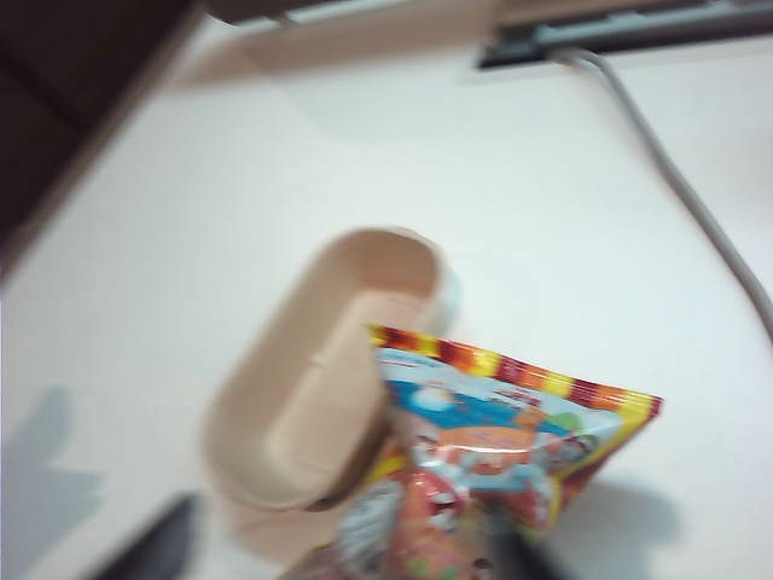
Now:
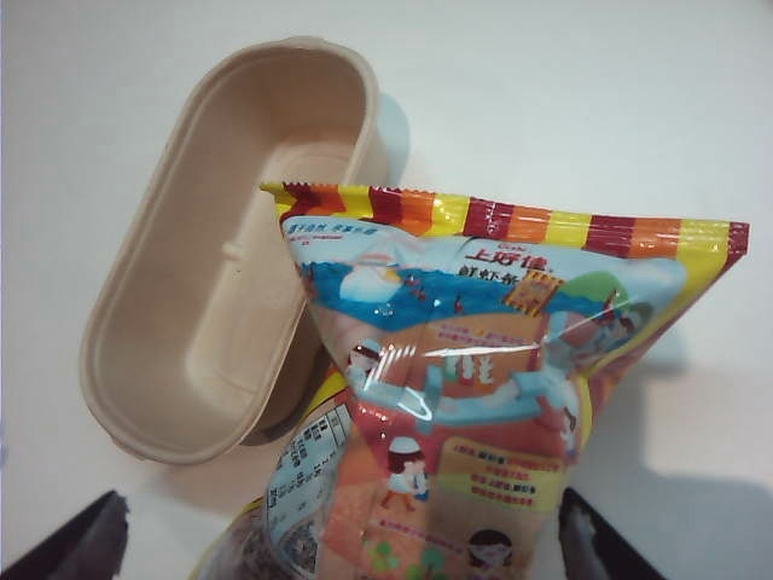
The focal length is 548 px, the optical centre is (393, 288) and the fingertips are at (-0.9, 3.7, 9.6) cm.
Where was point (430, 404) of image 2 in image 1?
[462, 475]
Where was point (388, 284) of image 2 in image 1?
[443, 400]
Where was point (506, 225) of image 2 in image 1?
[520, 375]
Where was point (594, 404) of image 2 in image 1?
[564, 498]
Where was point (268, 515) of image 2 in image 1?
[342, 542]
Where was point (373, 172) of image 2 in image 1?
[438, 323]
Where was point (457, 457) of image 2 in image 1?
[474, 510]
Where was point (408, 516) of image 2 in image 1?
[441, 542]
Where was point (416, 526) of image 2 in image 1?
[445, 548]
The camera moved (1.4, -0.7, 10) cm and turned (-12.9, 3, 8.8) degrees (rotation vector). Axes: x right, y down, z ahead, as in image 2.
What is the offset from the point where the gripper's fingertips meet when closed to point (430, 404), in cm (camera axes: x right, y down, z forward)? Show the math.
Same point in image 1: (462, 475)
Lens distortion: small
With the camera's turn undone = (462, 475) rotated by (12.9, -3, -8.8) degrees = (448, 335)
Shift in y = 335 − 404 = -69 px
Pixels from centre = 335 − 288 = 47 px
Depth = (focal length × move down − pixels from centre × move ahead) / shift = (548 × (-0.7) − 47 × 10) / (-69) = (-383.6 − 470) / (-69) = -853.6 / (-69) = 12.4 cm
Right of the camera = (x − centre x) × depth / focal length = (430 − 393) × 12.4 / 548 = 0.8 cm
Down from the camera = (y − centre y) × depth / focal length = (404 − 288) × 12.4 / 548 = 2.6 cm
Offset = (right, down, depth) − fingertips = (0.8, 2.6, 12.4) − (-0.9, 3.7, 9.6) = (1.7, -1.1, 2.8) cm
Would the fingertips close on that exact spot? no
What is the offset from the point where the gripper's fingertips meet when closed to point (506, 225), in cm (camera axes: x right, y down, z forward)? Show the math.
Same point in image 1: (520, 375)
Lens distortion: small
With the camera's turn undone = (520, 375) rotated by (12.9, -3, -8.8) degrees = (492, 233)
Shift in x = 492 − 506 = -14 px
Pixels from centre = 492 − 393 = 99 px
Depth = (focal length × move right − pixels from centre × move ahead) / shift = (548 × 1.4 − 99 × 10) / (-14) = (767.2 − 990) / (-14) = -222.8 / (-14) = 15.9 cm
Right of the camera = (x − centre x) × depth / focal length = (506 − 393) × 15.9 / 548 = 3.3 cm
Down from the camera = (y − centre y) × depth / focal length = (225 − 288) × 15.9 / 548 = -1.8 cm
Offset = (right, down, depth) − fingertips = (3.3, -1.8, 15.9) − (-0.9, 3.7, 9.6) = (4.2, -5.5, 6.3) cm
Would the fingertips close on that exact spot? no
